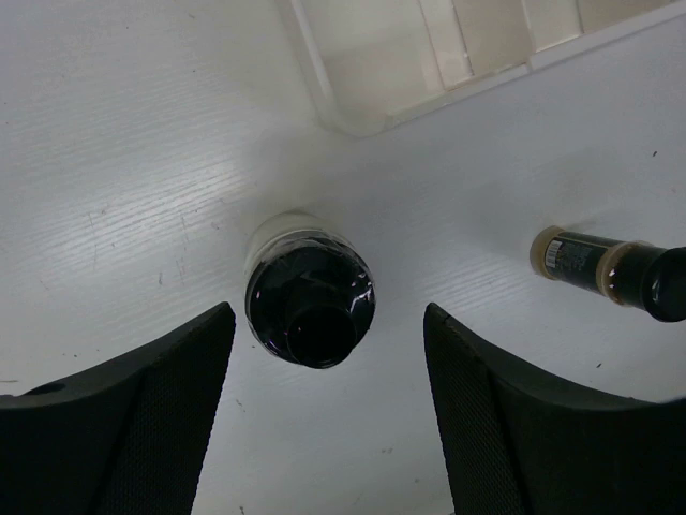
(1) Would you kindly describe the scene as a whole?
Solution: A pale surface with faint grain lines is seen from above, with two dark gripper fingers entering from the lower edge. A whitish container with a glossy black cap stands between the fingers, and a second black-capped container with a dark label is on the right. Part of a white compartmented tray is visible at the top right.
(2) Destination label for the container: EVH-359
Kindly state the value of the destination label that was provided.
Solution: EVH-359
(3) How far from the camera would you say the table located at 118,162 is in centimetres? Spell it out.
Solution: twenty-five centimetres
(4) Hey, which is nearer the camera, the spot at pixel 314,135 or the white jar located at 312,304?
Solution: the white jar located at 312,304
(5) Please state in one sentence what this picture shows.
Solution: The picture shows a black-capped container between two dark gripper fingers above a pale surface, with another black-capped container and a white tray nearby.
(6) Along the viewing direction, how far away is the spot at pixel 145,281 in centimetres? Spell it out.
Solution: twenty-seven centimetres
